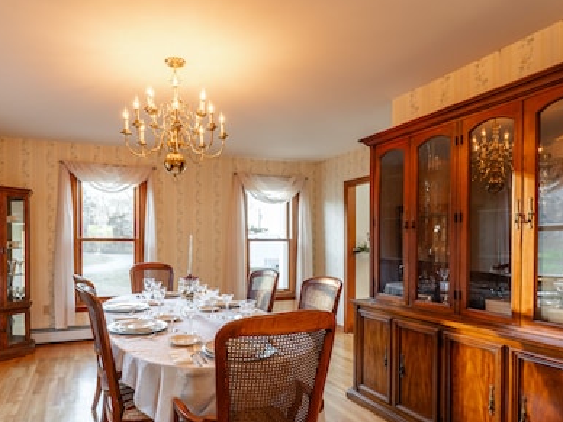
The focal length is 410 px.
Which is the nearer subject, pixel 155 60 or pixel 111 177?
pixel 155 60

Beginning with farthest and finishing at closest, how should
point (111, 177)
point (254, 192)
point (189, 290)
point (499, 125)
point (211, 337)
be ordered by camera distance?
point (254, 192)
point (111, 177)
point (189, 290)
point (499, 125)
point (211, 337)

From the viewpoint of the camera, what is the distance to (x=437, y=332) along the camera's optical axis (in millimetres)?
2664

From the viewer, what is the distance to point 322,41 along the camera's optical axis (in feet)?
8.68

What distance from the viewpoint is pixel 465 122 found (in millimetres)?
2718

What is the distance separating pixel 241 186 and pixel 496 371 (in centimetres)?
402

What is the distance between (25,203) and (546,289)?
4709mm

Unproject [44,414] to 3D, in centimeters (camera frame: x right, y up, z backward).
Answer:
(-173, -148, -265)

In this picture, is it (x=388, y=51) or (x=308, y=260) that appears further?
(x=308, y=260)

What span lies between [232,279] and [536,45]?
13.2 feet

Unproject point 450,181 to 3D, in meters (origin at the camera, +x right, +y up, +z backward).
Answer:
(1.03, 0.17, -2.79)

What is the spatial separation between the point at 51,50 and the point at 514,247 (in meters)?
2.94

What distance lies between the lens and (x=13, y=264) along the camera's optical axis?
163 inches

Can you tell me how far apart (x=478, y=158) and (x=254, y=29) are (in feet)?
4.98

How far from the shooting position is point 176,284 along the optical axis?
5.02m

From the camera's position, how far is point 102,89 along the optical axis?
3167 mm

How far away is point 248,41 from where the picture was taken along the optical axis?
259 cm

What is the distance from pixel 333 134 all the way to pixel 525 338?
3126 millimetres

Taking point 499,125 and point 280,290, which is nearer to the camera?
point 499,125

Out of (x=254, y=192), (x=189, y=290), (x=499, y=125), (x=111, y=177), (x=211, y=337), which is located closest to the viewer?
(x=211, y=337)

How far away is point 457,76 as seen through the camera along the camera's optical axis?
3200mm

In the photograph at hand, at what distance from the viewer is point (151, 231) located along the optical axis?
5.08 metres

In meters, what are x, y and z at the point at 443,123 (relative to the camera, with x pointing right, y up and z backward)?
(1.00, 0.54, -2.85)
